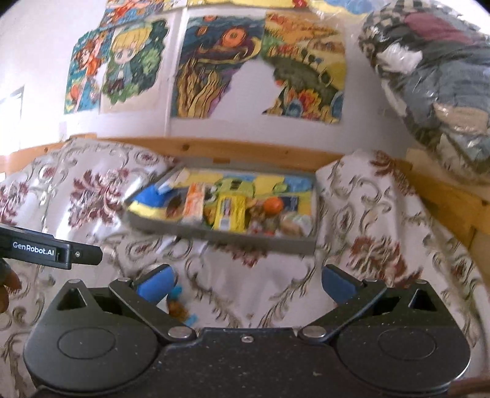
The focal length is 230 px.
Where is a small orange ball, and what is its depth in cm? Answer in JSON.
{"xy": [273, 205], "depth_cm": 40.7}
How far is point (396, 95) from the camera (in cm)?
41.8
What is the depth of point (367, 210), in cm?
34.2
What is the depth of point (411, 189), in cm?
37.6
